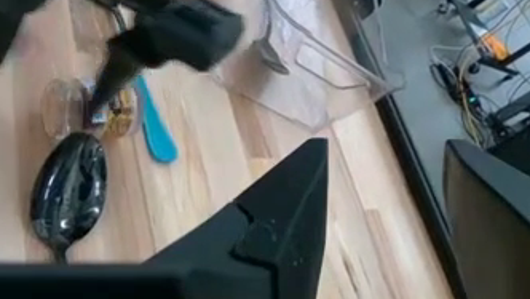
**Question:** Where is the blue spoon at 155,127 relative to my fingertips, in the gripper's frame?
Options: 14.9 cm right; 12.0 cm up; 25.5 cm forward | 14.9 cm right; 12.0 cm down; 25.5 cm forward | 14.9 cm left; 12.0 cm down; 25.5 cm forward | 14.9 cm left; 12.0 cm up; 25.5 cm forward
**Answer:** 14.9 cm left; 12.0 cm down; 25.5 cm forward

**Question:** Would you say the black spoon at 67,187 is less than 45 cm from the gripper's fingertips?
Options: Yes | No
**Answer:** Yes

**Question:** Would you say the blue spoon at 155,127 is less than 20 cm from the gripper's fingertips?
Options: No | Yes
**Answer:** No

